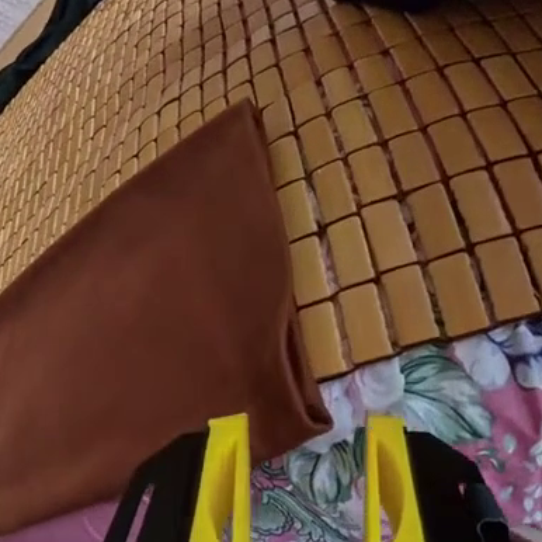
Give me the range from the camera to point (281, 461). About 0.16 m.
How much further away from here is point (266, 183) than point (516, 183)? Point (266, 183) is 0.07 m farther back.
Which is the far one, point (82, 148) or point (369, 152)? The farther one is point (82, 148).
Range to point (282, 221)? 0.21 m from the camera.
